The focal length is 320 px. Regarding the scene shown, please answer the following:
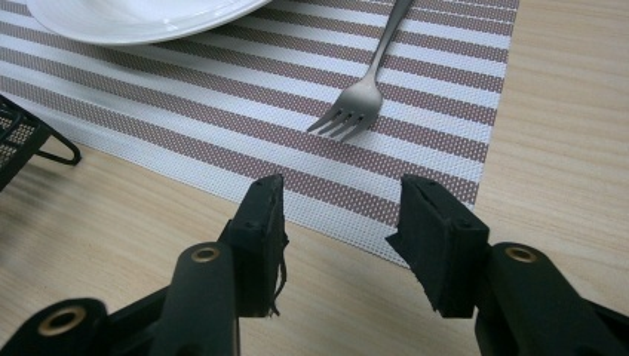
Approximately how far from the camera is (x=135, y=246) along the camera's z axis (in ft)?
0.499

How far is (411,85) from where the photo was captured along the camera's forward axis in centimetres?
17.9

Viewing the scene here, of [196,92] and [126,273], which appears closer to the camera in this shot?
[126,273]

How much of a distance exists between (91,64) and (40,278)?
0.145 meters

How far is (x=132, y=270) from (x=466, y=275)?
0.140m

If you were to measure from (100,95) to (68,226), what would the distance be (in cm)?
8.8

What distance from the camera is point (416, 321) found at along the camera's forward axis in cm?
12.4

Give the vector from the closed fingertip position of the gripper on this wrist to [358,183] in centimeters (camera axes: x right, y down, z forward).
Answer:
(1.2, -0.4, 4.2)

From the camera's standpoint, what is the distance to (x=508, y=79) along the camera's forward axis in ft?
0.568

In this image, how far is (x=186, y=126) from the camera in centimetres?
18.3

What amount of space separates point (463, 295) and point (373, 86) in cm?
13.0

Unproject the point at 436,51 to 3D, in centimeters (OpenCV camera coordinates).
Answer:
(7.2, -7.4, 18.8)

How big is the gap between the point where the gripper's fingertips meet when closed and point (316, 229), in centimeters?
3.8

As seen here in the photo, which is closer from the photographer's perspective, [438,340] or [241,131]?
[438,340]

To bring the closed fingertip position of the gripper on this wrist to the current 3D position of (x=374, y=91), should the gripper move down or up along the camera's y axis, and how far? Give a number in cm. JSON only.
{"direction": "up", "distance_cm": 5.4}

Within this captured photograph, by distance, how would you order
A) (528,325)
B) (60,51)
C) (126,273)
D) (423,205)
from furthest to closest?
1. (60,51)
2. (126,273)
3. (423,205)
4. (528,325)

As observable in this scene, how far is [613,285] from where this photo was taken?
0.122 metres

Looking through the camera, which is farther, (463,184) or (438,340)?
(463,184)

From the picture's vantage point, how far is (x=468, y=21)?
0.197 m

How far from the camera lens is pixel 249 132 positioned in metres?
0.176

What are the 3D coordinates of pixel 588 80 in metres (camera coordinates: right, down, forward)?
(0.143, -0.051, 0.167)

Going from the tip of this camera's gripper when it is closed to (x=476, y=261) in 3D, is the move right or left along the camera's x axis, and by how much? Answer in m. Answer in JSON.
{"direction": "right", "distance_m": 0.027}

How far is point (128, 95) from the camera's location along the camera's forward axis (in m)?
0.201

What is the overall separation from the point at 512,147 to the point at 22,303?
238 millimetres

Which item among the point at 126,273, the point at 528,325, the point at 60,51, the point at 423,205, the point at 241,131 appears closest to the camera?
the point at 528,325

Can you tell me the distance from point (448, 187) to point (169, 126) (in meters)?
0.153

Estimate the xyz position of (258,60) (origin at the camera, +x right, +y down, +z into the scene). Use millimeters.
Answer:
(-35, -74, 202)
